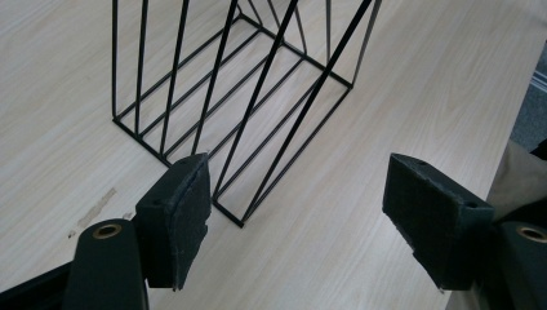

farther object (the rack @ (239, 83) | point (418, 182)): The rack @ (239, 83)
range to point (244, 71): 309 mm
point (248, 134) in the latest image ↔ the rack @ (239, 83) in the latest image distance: 61 mm
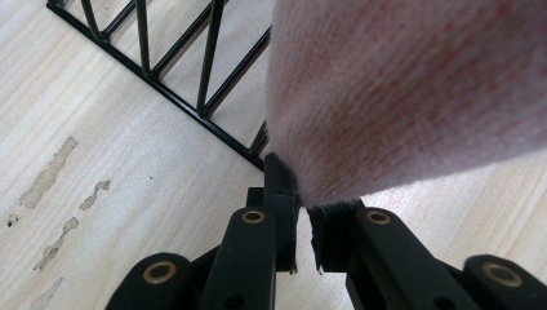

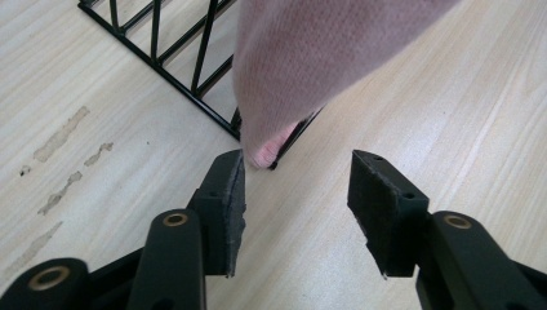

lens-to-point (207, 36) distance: 143 mm
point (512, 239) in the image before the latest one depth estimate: 144 mm
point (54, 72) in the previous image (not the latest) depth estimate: 141 mm
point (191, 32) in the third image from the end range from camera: 322 mm
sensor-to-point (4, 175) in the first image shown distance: 243 mm
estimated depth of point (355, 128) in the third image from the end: 295 mm
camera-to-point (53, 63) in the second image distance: 142 mm
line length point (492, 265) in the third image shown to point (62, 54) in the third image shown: 227 mm
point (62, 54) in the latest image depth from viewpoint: 173 mm
